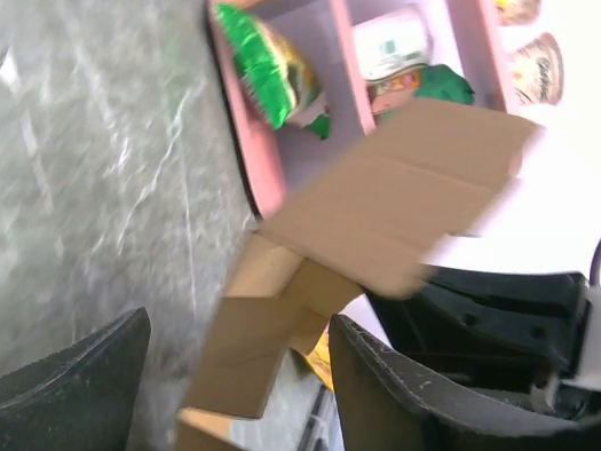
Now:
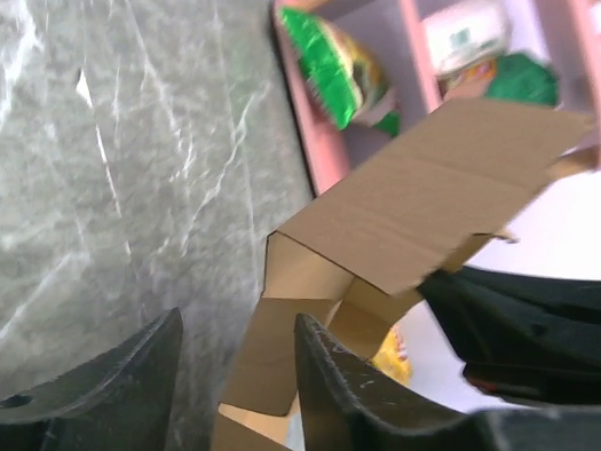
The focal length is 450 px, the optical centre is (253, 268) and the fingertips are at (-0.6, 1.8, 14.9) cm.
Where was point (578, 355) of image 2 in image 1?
[503, 345]
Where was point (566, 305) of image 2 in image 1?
[494, 296]
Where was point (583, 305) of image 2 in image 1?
[508, 295]
